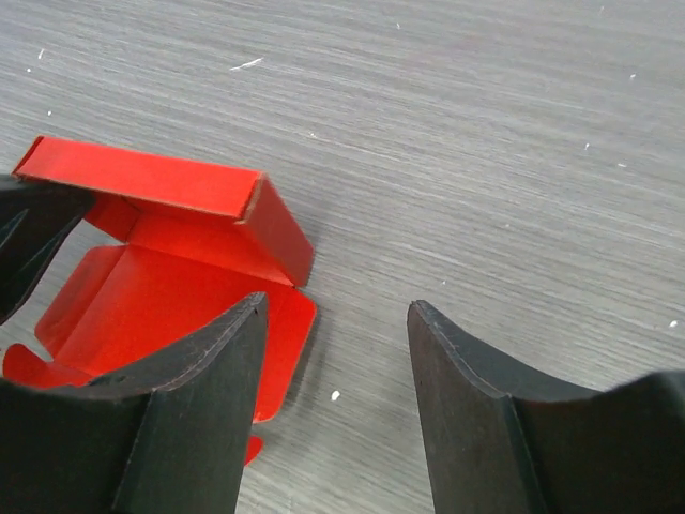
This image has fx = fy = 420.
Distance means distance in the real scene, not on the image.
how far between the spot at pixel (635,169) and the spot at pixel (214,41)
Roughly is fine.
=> My estimate is 297 millimetres.
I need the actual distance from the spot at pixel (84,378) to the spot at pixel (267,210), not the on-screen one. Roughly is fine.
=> About 142 millimetres, straight-line.
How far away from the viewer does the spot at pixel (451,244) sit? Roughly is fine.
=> 235 millimetres, roughly.
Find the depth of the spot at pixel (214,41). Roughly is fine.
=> The depth is 315 millimetres.
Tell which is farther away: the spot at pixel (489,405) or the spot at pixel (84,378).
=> The spot at pixel (84,378) is deeper.
